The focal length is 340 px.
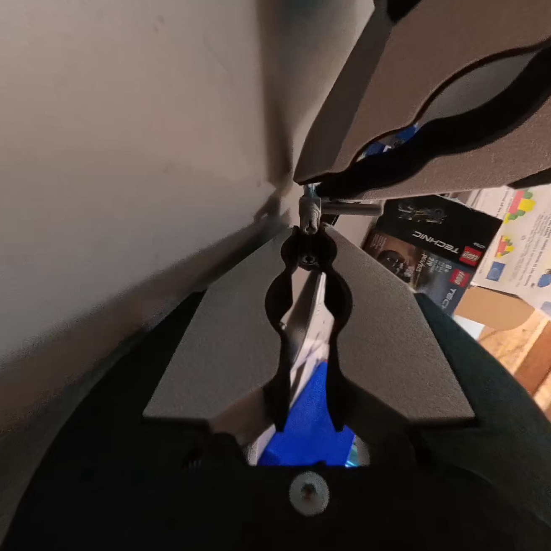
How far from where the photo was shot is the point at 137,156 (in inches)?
2.52

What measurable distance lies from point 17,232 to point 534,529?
0.276 feet

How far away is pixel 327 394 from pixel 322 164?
71 mm

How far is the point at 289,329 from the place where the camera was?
244mm

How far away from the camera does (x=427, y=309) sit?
0.281 ft

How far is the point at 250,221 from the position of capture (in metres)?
0.117

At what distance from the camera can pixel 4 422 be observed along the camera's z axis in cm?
6.8

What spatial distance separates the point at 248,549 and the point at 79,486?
3.0cm

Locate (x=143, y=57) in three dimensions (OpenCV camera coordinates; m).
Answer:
(-0.021, -0.036, 0.056)

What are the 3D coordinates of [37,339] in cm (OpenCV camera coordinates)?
(-4.1, 1.1, 6.5)

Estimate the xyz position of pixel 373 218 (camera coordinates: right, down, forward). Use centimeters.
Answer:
(12.6, -7.4, 41.1)

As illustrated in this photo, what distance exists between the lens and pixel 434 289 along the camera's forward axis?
42.1 centimetres

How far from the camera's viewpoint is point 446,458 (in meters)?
0.057

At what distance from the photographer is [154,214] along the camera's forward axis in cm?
7.5

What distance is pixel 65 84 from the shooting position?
4.8cm

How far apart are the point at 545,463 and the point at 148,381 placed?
7.5cm
